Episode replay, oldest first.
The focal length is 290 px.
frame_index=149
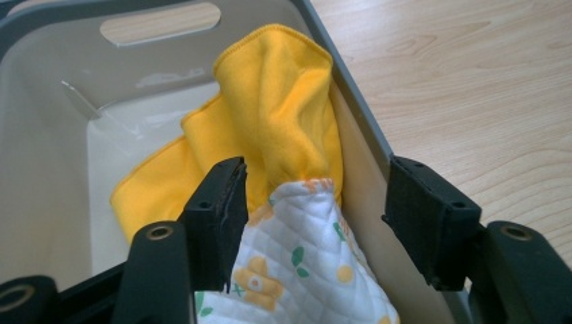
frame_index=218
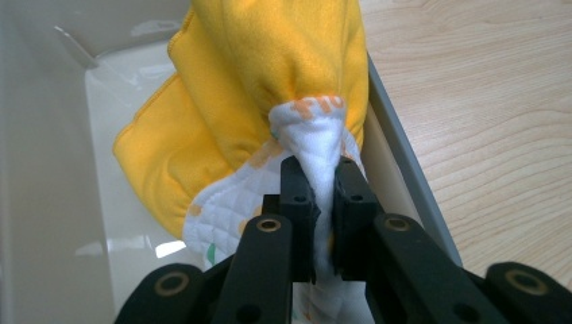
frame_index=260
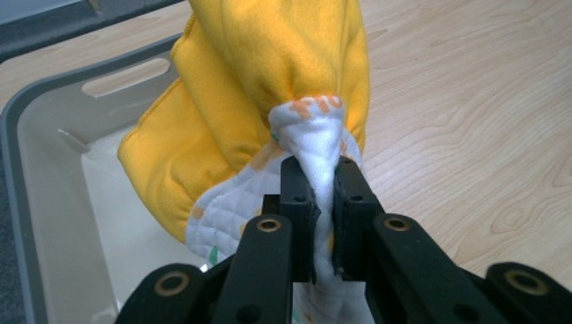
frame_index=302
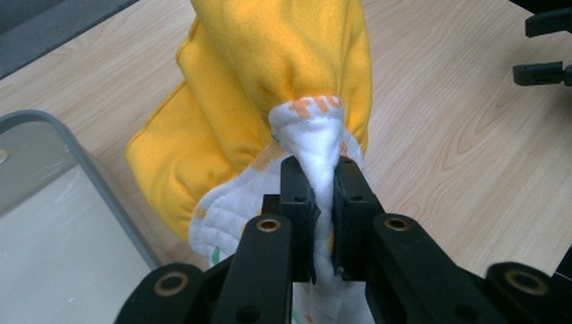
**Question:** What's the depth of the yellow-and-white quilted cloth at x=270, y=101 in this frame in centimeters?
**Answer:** 10.0 centimeters

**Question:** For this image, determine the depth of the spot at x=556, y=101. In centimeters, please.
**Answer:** 35.4 centimeters

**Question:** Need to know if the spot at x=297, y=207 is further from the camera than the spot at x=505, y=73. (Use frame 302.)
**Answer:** No

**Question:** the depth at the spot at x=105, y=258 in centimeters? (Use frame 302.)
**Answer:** 28.3 centimeters

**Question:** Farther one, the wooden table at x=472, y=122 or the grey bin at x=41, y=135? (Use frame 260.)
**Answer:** The wooden table

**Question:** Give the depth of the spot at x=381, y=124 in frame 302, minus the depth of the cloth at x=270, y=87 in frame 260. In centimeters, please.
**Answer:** 24.7 centimeters

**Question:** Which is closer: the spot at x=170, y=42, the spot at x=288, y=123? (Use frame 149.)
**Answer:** The spot at x=288, y=123

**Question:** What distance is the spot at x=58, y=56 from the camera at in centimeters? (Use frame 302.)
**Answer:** 38.3 centimeters

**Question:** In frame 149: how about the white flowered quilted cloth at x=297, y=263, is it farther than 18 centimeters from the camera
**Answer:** No

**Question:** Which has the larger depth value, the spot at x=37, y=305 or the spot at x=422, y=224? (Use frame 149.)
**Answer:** The spot at x=422, y=224

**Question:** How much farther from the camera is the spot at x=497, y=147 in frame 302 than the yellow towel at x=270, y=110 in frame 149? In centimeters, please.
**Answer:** 20.0 centimeters

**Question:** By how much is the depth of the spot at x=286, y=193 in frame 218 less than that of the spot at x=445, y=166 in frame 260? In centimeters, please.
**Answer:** 24.0 centimeters

